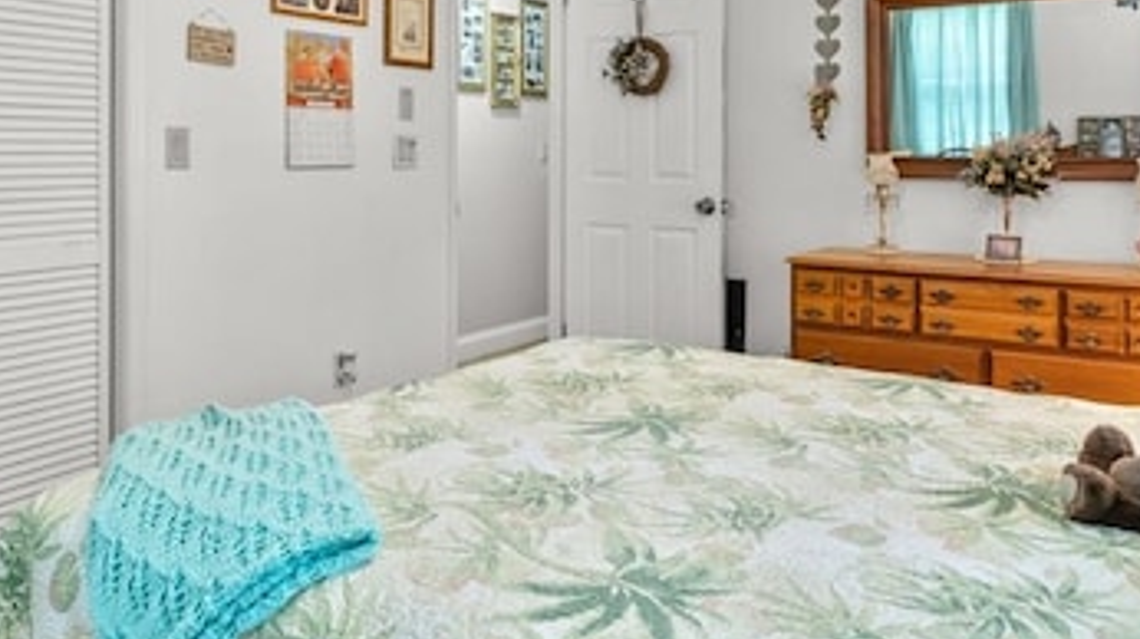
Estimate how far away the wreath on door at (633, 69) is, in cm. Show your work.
Endpoints: (605, 66), (671, 66)
Physical span ~ 28.8 cm
Apparent span = 671 - 605 = 66 px
Focal length ~ 1000 px
Depth = focal length * physical span / apparent span = 1000 * 28.8 / 66 = 436.4 cm
